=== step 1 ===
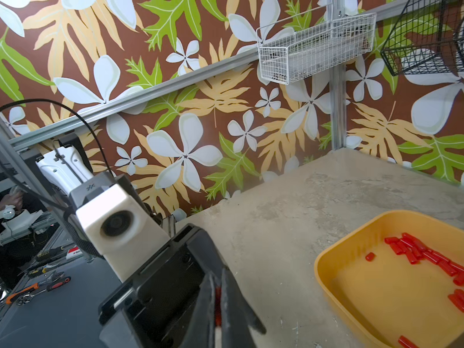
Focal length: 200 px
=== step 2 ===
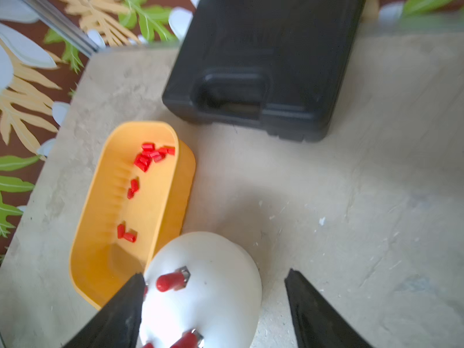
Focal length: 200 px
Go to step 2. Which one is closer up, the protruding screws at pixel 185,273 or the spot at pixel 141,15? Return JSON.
{"estimate": "protruding screws at pixel 185,273"}
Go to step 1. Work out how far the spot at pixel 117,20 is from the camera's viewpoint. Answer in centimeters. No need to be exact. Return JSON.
{"estimate_cm": 48}
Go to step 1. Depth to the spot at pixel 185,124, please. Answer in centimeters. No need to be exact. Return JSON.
{"estimate_cm": 63}
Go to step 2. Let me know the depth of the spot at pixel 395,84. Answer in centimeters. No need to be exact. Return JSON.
{"estimate_cm": 24}
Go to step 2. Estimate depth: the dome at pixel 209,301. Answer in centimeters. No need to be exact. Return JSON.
{"estimate_cm": 15}
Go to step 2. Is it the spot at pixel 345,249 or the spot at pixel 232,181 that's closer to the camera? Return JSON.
{"estimate": "spot at pixel 345,249"}
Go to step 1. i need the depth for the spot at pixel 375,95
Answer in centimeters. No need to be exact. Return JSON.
{"estimate_cm": 65}
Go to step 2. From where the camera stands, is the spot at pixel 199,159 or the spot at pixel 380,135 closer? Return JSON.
{"estimate": "spot at pixel 380,135"}
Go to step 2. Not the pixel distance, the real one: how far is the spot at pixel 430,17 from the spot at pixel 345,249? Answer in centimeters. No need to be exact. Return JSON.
{"estimate_cm": 28}
